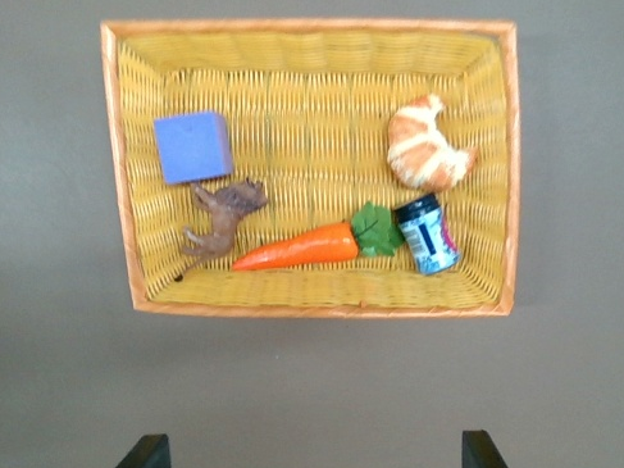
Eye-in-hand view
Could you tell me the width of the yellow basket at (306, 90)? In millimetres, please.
280 mm or so.
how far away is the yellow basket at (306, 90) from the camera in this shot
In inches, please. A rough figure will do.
Roughly 21 in from the viewpoint.
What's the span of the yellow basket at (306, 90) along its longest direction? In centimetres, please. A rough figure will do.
close to 39 cm
